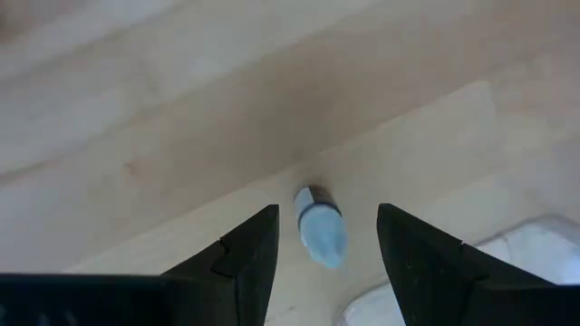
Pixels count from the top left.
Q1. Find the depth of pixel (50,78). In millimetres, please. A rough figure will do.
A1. 127 mm

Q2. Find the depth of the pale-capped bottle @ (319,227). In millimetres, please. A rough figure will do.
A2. 131 mm

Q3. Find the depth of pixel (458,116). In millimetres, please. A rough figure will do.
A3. 153 mm

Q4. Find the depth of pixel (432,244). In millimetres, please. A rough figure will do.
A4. 72 mm

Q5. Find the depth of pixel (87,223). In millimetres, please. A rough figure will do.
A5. 146 mm

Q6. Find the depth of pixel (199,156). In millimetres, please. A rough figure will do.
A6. 143 mm

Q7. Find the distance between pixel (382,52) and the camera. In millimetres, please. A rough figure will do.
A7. 141 mm

